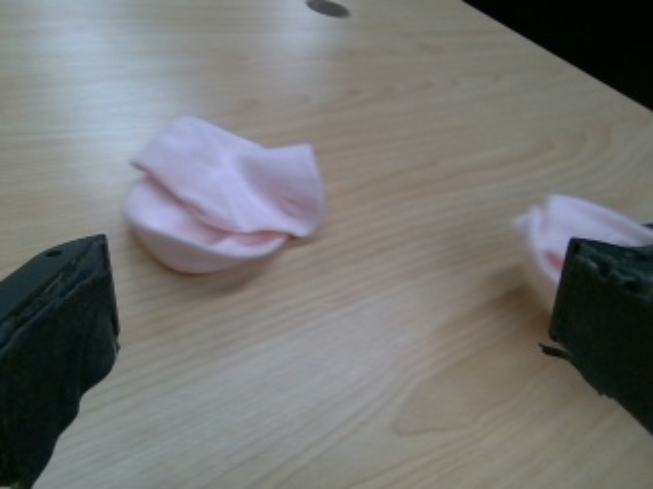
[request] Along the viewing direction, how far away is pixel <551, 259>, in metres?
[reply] around 0.207 m
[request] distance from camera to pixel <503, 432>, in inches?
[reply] around 7.1 in
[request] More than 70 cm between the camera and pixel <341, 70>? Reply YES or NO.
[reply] NO
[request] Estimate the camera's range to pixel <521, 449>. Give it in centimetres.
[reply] around 17.8 cm
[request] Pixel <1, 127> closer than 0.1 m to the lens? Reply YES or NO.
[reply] NO
